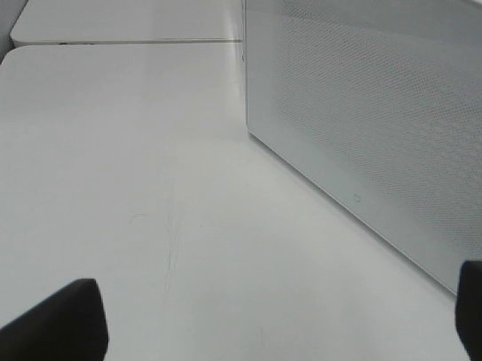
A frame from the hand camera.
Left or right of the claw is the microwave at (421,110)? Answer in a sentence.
With the gripper as reference, the microwave at (421,110) sits to the right.

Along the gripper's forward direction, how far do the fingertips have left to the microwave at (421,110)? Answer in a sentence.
Only counting the approach direction, the microwave at (421,110) is forward of the fingertip plane by 21.9cm.

